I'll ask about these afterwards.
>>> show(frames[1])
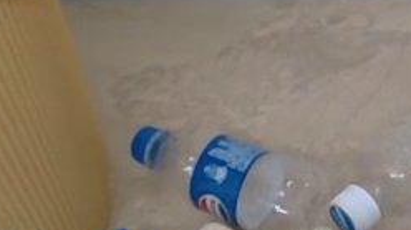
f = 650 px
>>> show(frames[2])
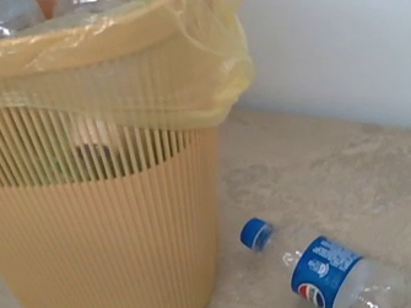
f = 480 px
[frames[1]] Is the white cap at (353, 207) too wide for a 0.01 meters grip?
yes
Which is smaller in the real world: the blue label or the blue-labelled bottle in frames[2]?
the blue label
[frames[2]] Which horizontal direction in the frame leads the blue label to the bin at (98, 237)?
left
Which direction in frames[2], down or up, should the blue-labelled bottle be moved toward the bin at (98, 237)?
up
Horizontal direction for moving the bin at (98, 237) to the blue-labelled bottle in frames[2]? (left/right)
right
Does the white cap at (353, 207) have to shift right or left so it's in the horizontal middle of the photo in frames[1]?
left
